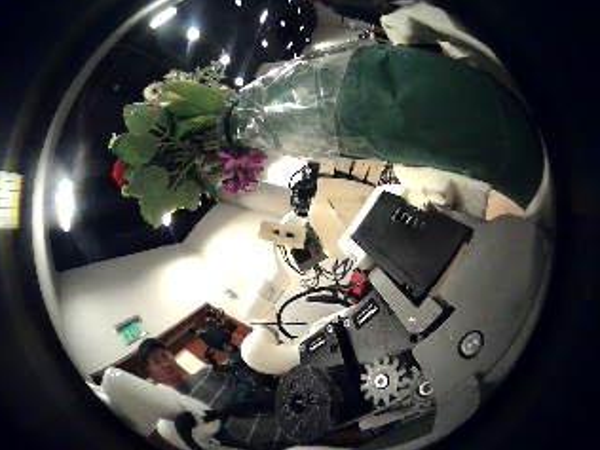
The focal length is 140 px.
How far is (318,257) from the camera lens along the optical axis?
0.840ft

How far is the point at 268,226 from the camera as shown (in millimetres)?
208

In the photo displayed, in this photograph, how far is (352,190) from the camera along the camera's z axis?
21.6 centimetres

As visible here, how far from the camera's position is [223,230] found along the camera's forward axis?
2.853 meters

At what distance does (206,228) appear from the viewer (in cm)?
286.5
